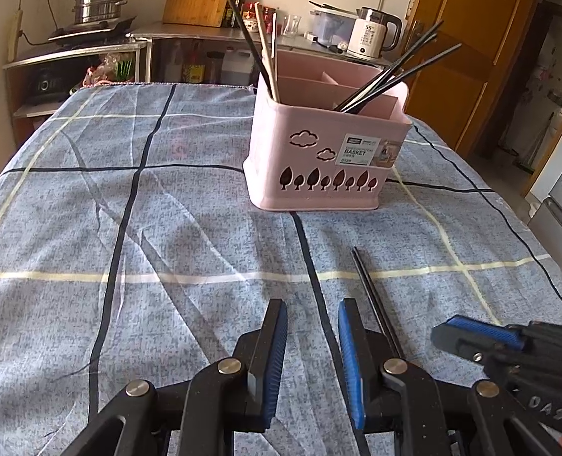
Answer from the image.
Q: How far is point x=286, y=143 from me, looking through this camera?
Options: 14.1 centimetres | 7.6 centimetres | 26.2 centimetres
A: 26.2 centimetres
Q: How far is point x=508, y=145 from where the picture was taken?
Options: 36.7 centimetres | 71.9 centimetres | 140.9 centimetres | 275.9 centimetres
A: 275.9 centimetres
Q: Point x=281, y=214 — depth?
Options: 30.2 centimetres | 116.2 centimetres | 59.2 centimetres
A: 30.2 centimetres
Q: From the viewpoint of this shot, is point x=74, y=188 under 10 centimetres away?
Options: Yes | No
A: No
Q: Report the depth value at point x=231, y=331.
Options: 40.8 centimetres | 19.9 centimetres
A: 19.9 centimetres
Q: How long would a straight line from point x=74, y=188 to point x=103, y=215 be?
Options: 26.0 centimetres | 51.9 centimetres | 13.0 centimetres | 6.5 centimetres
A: 6.5 centimetres
